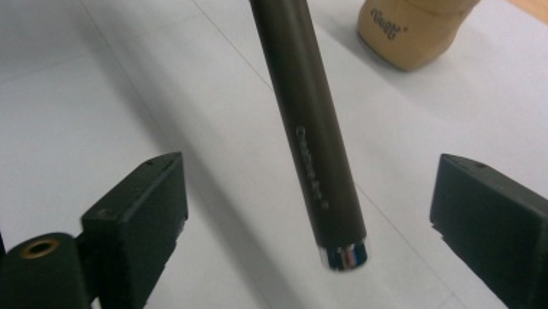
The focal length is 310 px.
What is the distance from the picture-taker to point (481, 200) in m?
0.078

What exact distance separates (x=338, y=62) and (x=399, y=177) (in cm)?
11.8

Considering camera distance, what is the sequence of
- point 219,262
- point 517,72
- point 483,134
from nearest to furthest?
1. point 219,262
2. point 483,134
3. point 517,72

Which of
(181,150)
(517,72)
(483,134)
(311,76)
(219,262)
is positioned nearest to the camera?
(311,76)

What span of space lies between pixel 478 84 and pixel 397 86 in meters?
0.076

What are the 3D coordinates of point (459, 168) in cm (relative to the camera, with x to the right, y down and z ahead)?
(5.2, 0.4, 8.6)

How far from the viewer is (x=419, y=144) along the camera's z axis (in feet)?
0.775

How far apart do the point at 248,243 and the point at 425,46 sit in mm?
206

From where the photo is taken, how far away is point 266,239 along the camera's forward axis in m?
0.193

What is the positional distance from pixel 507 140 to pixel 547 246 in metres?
0.225

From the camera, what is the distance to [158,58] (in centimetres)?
26.8

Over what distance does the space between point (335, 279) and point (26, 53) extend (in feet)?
0.981

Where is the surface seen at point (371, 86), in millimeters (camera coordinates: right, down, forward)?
(83, -58, 265)

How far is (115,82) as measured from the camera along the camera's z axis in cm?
25.1

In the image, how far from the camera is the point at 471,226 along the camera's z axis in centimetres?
8.2

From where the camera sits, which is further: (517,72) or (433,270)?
(517,72)

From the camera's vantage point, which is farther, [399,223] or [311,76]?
[399,223]

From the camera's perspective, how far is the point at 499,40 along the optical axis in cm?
30.7

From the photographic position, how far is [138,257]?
0.071 meters

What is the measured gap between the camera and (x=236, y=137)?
0.756ft

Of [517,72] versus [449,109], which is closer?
[449,109]

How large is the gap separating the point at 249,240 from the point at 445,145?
16.4 centimetres

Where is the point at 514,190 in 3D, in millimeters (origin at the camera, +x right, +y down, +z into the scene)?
(57, 9, 73)
